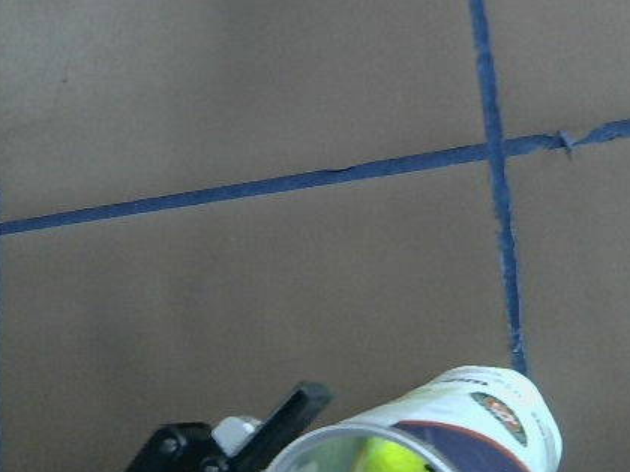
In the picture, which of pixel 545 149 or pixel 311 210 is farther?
pixel 311 210

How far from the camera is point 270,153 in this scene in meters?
0.461

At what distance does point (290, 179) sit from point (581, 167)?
7.00 inches

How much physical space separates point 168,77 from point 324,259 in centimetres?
18.3

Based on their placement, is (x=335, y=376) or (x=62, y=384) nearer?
(x=335, y=376)

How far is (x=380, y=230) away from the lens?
427 mm

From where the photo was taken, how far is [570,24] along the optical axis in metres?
0.390

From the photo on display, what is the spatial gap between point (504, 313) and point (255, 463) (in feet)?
0.637

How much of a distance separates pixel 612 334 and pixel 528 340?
0.141ft

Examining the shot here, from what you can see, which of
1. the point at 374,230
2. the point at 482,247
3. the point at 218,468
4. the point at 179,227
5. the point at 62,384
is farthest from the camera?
the point at 62,384

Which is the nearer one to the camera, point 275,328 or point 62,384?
point 275,328

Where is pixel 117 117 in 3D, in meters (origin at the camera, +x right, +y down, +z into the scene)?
(-0.148, -0.089, 0.516)

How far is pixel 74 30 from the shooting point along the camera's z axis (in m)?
0.540

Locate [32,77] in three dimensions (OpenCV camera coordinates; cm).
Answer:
(-23.0, -12.9, 55.5)

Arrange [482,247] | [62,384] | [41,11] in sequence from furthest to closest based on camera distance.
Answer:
[41,11] → [62,384] → [482,247]

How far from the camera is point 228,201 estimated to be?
472mm

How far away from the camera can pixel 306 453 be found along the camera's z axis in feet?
0.797

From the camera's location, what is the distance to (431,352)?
0.409m

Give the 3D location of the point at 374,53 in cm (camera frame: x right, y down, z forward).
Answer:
(3.8, -11.6, 43.6)

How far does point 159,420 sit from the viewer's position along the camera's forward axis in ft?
1.580

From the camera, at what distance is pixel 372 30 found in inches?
17.24

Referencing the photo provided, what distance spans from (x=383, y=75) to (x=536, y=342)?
0.603 ft

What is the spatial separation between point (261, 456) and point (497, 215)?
0.695 feet
